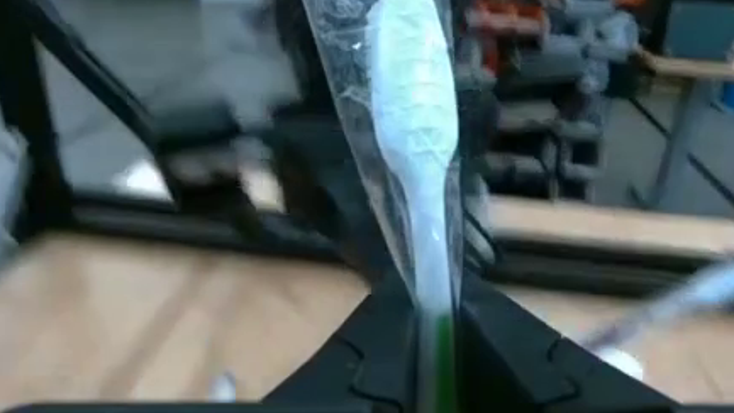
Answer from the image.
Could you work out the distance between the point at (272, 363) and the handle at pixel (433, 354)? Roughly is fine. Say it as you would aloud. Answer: Thirty-four centimetres.
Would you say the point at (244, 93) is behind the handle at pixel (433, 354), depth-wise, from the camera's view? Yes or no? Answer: Yes.
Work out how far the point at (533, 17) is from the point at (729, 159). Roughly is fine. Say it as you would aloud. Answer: One hundred ninety-seven centimetres.
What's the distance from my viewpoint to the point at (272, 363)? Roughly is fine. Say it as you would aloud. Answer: Forty-one centimetres.
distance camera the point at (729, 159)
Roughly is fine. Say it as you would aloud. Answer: Three hundred ten centimetres.
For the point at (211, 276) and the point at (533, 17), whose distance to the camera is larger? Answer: The point at (533, 17).
